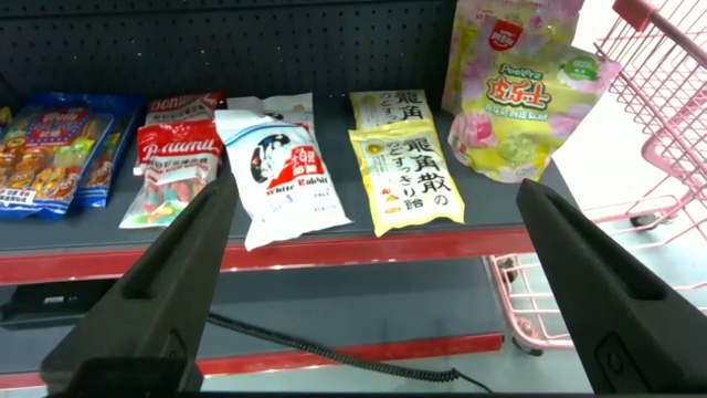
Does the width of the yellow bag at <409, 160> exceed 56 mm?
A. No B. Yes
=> B. Yes
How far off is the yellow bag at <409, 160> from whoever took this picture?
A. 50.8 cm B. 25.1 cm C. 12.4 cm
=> A. 50.8 cm
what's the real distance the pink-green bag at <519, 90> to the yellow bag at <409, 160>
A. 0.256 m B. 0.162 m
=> B. 0.162 m
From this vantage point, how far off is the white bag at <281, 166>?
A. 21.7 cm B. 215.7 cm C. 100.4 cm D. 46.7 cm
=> D. 46.7 cm
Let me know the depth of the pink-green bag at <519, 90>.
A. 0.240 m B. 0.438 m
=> B. 0.438 m
